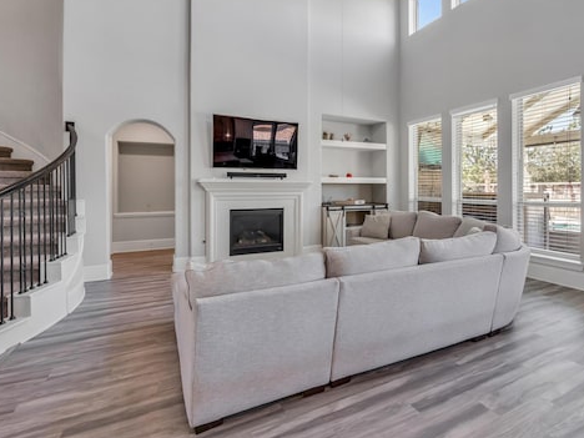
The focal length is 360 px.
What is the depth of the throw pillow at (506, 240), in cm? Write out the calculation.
Endpoints: (483, 227), (523, 246)
Real size ≈ 36.0 cm
Size in the image = √((523 − 483)² + (246 − 227)²) = 44 px
Depth = focal length × real size / size in the image = 360 × 36.0 / 44 = 294.5 cm
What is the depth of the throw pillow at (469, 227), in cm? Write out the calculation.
Endpoints: (454, 233), (486, 223)
Real size ≈ 40.3 cm
Size in the image = √((486 − 454)² + (233 − 223)²) = 34 px
Depth = focal length × real size / size in the image = 360 × 40.3 / 34 = 426.7 cm
